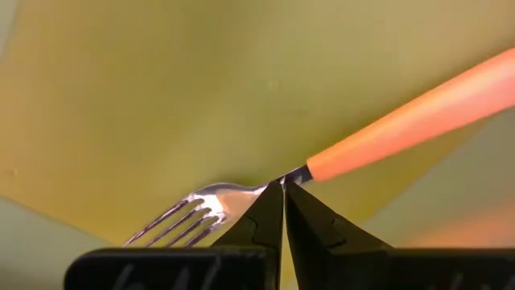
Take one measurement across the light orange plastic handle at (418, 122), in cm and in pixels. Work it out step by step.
Real span ≈ 1.7 cm
Edge pixels: (408, 102), (427, 139)
Apparent span = √((427 − 408)² + (139 − 102)²) = 42 px
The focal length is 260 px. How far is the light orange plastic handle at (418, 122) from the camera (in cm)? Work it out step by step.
Distance from the camera = focal length × real span ÷ apparent span = 260 × 1.7 ÷ 42 = 10.5 cm
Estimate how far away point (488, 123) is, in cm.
11.6
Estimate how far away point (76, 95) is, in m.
0.10
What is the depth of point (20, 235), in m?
0.12
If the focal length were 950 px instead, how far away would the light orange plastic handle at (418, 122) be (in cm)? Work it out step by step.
Distance from the camera = focal length × real span ÷ apparent span = 950 × 1.7 ÷ 42 = 38.5 cm
